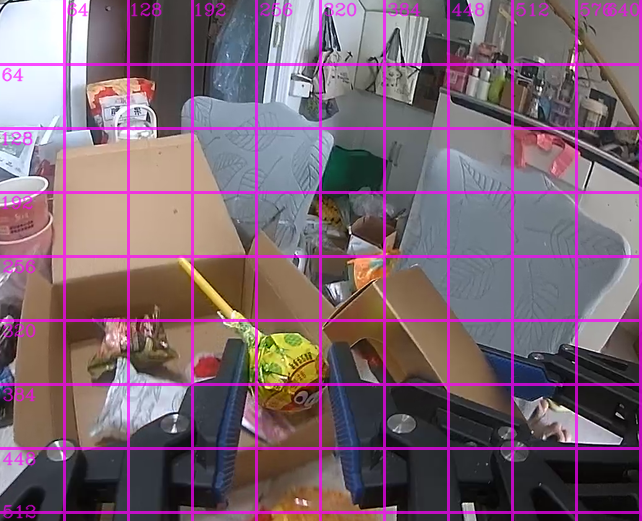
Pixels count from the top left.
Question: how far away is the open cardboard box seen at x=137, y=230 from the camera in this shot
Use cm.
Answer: 41 cm.

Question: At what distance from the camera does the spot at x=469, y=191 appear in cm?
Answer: 69 cm.

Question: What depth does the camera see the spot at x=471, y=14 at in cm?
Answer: 148 cm.

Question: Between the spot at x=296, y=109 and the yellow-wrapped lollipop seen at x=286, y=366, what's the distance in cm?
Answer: 208 cm.

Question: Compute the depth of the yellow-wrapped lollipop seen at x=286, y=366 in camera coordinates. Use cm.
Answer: 11 cm.

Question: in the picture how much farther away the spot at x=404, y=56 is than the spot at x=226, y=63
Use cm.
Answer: 40 cm.

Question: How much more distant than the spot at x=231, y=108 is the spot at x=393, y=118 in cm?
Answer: 135 cm.

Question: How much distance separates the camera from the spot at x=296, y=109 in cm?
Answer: 199 cm.

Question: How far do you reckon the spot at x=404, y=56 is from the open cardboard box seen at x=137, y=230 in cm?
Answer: 245 cm.

